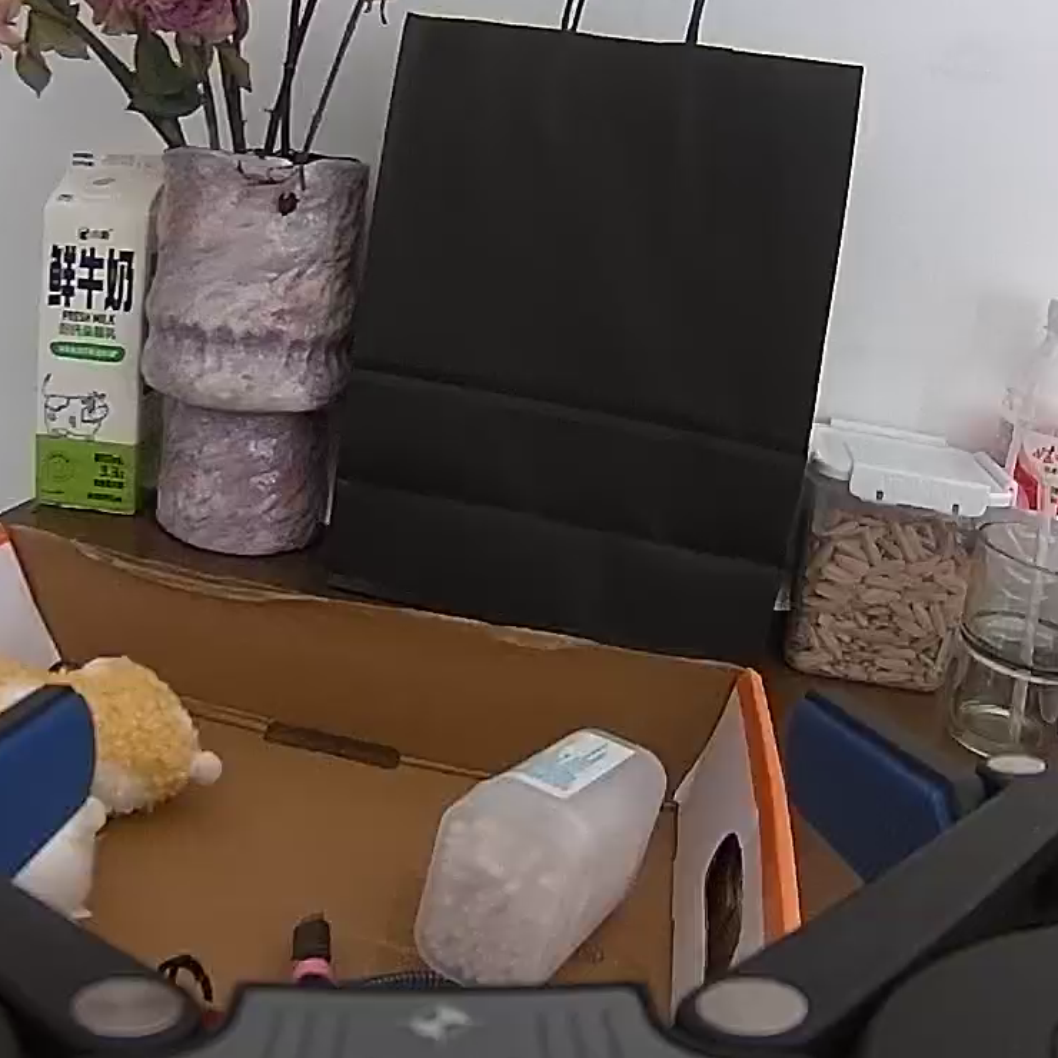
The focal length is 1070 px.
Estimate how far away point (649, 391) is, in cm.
54.9
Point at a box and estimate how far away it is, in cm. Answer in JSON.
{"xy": [96, 426], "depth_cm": 66.6}
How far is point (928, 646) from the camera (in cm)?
53.7
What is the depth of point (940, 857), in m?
0.071
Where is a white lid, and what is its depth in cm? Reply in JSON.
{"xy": [882, 466], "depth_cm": 52.2}
